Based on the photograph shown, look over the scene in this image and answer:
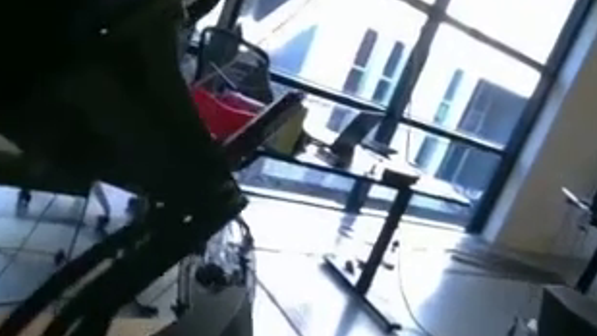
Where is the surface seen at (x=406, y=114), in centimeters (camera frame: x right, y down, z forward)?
(88.9, -43.0, 508.0)

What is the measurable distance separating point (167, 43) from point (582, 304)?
0.651 feet

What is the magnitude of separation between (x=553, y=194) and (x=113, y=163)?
5.884m

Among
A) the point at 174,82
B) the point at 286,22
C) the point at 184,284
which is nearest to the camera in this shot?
the point at 174,82

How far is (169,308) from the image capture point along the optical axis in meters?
2.611

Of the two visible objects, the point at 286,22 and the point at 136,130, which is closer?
the point at 136,130

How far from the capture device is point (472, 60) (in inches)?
202.43

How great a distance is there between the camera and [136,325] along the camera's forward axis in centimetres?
92.3

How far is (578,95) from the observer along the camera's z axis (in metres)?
5.305

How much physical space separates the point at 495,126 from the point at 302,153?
3231 mm

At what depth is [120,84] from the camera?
0.240 m

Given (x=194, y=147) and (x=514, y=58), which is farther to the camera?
(x=514, y=58)

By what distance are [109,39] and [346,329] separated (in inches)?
124.07

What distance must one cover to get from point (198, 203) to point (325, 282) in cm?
355.3

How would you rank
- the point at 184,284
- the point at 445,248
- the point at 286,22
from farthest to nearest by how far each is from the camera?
the point at 445,248, the point at 286,22, the point at 184,284

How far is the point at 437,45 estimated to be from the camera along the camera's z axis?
4932 millimetres

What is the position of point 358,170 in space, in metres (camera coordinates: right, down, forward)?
(0.286, 0.015, 2.927)

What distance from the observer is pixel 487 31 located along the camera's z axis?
503.8 cm

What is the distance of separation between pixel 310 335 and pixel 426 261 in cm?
199.4

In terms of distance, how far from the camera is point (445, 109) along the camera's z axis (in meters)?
5.216

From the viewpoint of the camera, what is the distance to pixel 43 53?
228 mm

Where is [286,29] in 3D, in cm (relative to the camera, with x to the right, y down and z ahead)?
(-6.8, -93.1, 431.7)

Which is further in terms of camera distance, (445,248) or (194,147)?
(445,248)
